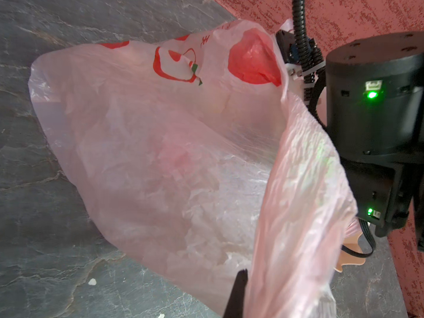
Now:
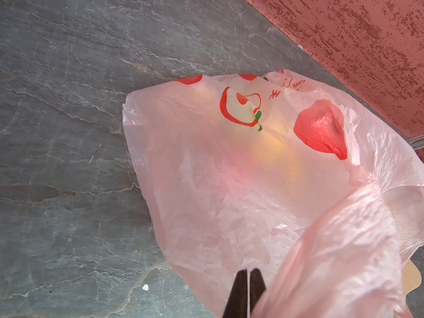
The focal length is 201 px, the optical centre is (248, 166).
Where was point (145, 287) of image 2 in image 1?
[92, 282]
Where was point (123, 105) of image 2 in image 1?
[29, 79]
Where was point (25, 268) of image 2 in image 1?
out of view
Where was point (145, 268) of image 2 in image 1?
[89, 262]
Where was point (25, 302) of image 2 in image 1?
out of view
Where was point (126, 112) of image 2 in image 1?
[34, 86]
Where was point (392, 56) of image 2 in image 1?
[326, 26]
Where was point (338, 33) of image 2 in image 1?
[275, 4]
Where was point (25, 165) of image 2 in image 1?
out of view
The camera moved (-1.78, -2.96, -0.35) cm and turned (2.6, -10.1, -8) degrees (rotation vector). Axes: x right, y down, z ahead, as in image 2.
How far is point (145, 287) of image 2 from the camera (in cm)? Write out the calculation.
Same point in image 1: (92, 282)
Lens distortion: small, but non-square pixels can throw off triangulation
Estimated depth ≈ 22.4 cm
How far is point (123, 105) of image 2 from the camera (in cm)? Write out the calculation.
Same point in image 1: (29, 79)
Lens distortion: small, but non-square pixels can throw off triangulation
Estimated depth ≈ 26.3 cm
